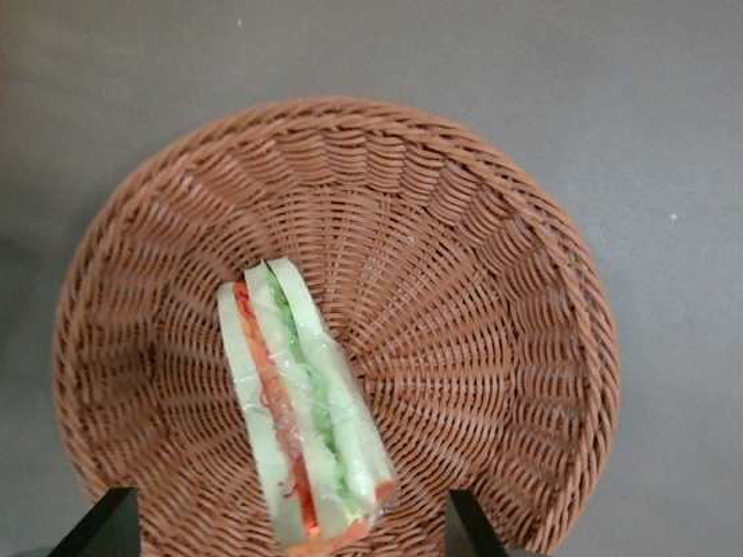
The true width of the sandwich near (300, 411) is 52 mm.
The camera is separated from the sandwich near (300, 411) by 224 mm.
